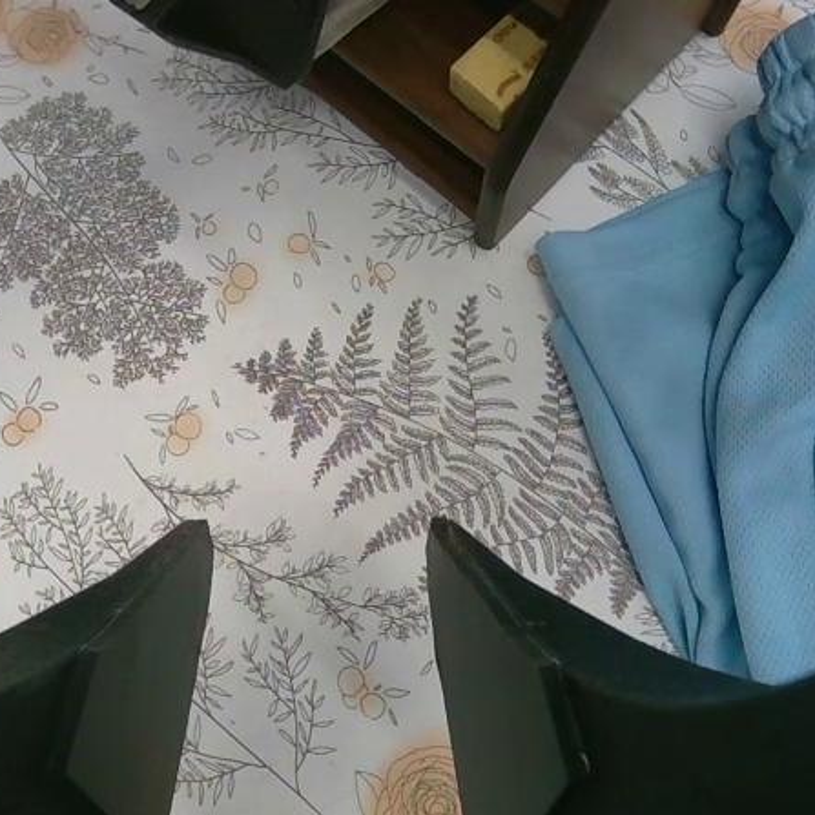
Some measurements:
To line the gripper up with the wooden organizer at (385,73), it needs to move 2 centimetres to the right.
Measured along the approach axis, the fingertips are short of the wooden organizer by 15 centimetres.
The fingertips would draw level with the tiny tan block at (491,73) after a forward move of 14 centimetres.
